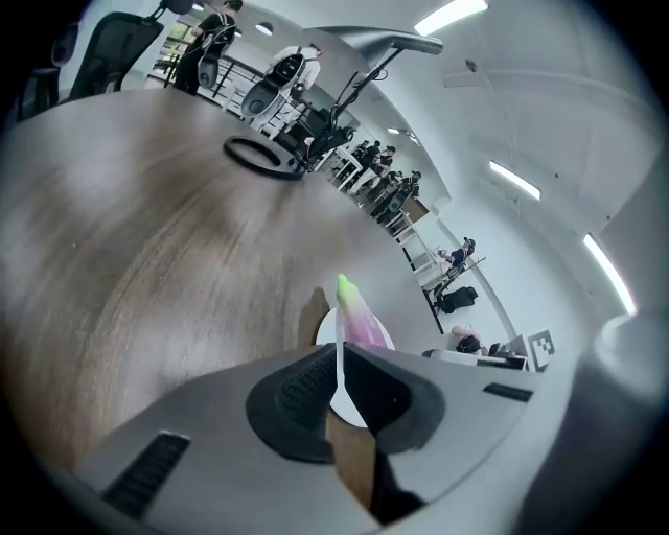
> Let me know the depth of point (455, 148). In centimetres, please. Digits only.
282.8
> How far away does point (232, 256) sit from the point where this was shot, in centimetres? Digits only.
14.8
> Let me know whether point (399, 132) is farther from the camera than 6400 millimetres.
Nope.
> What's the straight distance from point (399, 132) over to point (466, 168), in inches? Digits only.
81.6
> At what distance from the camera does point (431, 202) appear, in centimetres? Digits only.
444.8
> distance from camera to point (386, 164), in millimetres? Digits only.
3511
